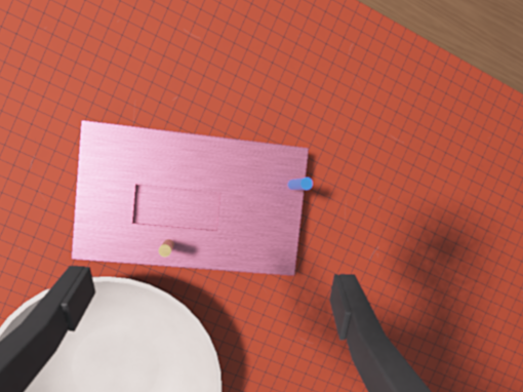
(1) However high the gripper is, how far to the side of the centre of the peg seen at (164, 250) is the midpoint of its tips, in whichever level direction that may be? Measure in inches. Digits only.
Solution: 1.1
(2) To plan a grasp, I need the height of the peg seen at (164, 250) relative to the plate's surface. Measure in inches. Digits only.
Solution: 1.3
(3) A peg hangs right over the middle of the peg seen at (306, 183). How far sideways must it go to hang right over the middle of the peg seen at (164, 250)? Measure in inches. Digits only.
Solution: 4.2
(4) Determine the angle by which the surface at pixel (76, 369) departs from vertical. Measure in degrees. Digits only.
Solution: 90
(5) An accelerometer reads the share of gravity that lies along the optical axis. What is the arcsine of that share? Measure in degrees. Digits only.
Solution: 80
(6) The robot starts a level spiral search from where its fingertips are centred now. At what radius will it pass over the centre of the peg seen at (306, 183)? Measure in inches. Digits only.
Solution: 3.1
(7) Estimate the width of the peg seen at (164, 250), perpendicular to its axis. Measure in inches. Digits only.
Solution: 0.3
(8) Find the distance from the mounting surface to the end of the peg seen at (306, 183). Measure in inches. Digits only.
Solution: 1.5
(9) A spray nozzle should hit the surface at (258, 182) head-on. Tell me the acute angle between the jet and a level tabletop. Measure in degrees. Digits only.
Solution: 90
